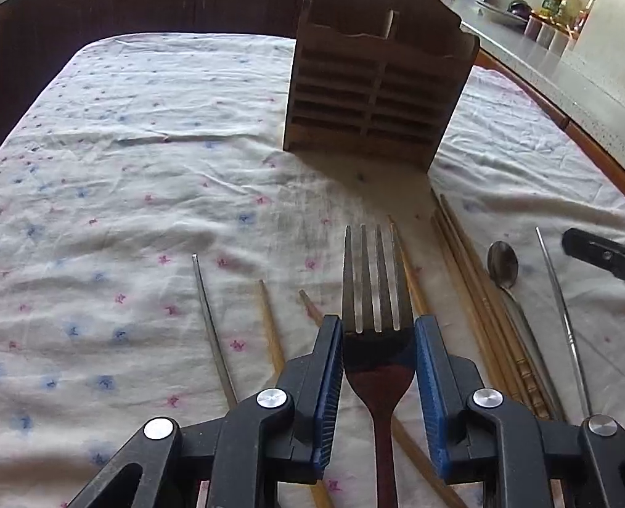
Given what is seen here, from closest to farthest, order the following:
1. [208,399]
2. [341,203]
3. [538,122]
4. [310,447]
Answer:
[310,447] → [208,399] → [341,203] → [538,122]

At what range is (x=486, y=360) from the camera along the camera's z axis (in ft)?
0.687

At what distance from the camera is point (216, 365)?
0.191 metres

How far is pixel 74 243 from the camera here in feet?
0.738

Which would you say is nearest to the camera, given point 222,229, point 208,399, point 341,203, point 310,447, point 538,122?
point 310,447

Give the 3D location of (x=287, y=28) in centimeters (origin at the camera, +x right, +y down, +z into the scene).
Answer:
(-11.7, -78.1, 116.1)

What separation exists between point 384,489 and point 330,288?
5.65 inches

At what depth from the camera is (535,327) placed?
23.3 cm

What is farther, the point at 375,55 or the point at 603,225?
the point at 603,225

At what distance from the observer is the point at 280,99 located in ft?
1.304

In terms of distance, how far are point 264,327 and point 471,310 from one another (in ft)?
0.445

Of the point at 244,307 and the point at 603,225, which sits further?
the point at 603,225

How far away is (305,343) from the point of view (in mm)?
208

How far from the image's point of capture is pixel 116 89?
0.372 metres

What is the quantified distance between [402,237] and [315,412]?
215 millimetres

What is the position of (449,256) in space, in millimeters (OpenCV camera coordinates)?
(101, 2, 271)

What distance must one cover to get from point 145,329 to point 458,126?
0.413 metres

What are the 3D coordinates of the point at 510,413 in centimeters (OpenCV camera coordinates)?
(4.0, 3.5, 6.7)

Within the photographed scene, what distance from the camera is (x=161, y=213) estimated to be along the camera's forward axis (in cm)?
25.8

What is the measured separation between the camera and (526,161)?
0.404 m

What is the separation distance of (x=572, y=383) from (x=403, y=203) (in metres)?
0.195

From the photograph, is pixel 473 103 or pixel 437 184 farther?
pixel 473 103

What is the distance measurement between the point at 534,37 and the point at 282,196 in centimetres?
113.5
